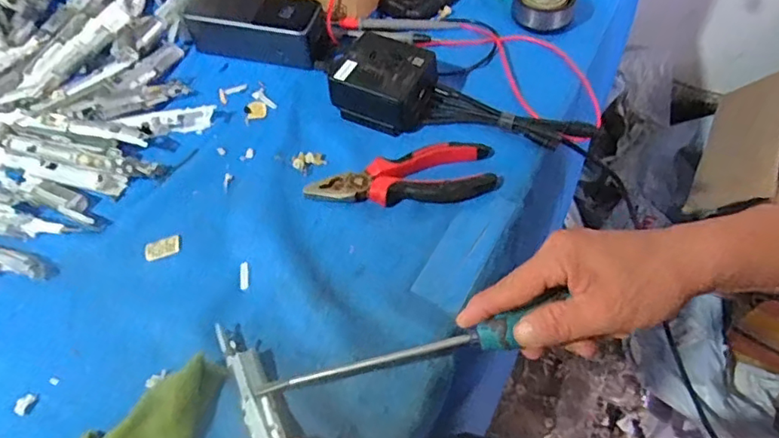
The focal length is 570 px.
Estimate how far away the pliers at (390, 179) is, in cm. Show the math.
Edges: (303, 190), (500, 179)
Physical size across the view ~ 16.6 cm
Size in pixels = sqrt((500 - 303)**2 + (190 - 179)**2) = 197 px
Distance from the camera = focal length * physical size / size in pixels = 570 * 16.6 / 197 = 48.0 cm
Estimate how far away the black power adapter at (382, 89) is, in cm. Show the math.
Edges: (329, 66), (432, 99)
Physical size across the view ~ 10.1 cm
Size in pixels = sqrt((432 - 329)**2 + (99 - 66)**2) = 108 px
Distance from the camera = focal length * physical size / size in pixels = 570 * 10.1 / 108 = 53.3 cm
